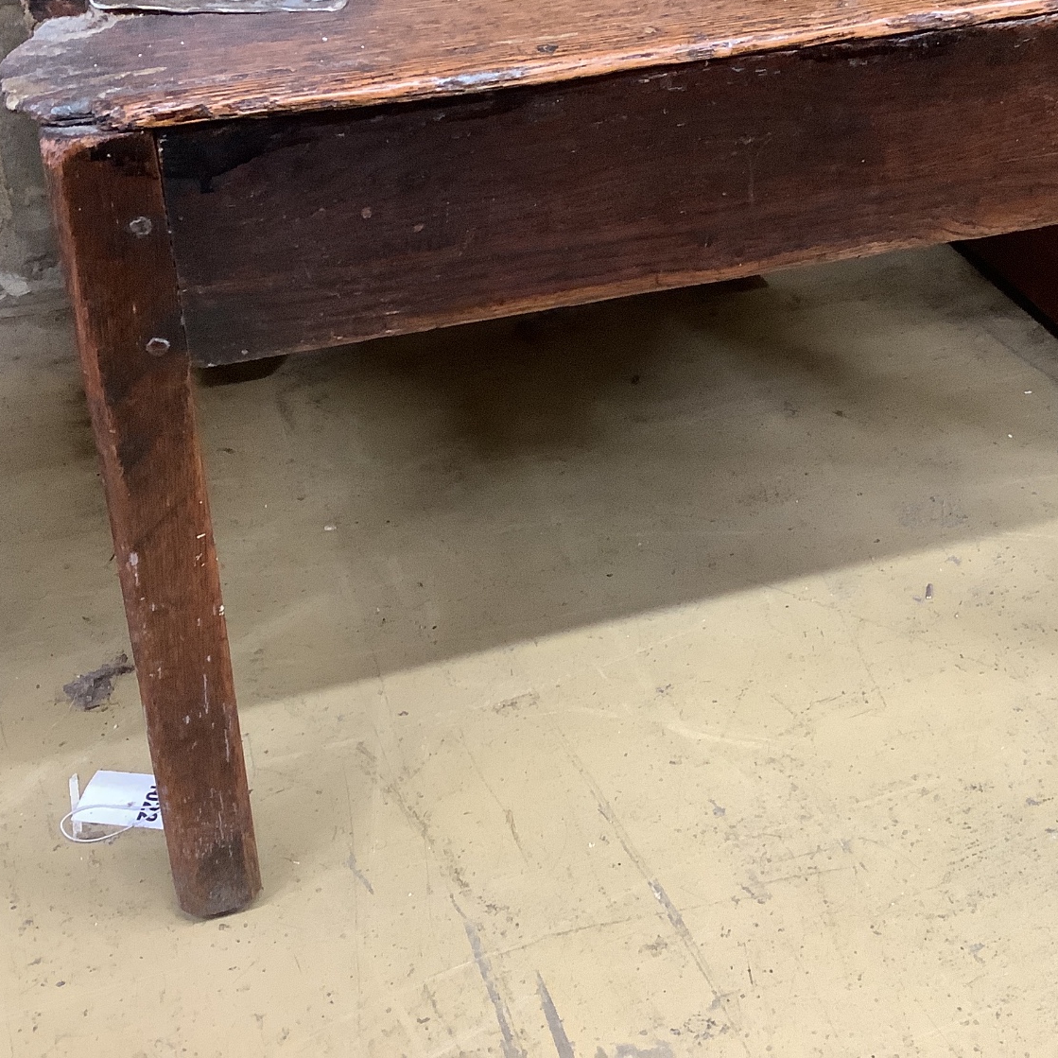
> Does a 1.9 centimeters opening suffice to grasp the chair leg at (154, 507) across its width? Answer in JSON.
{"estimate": false}
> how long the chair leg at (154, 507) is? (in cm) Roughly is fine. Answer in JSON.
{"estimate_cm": 35}
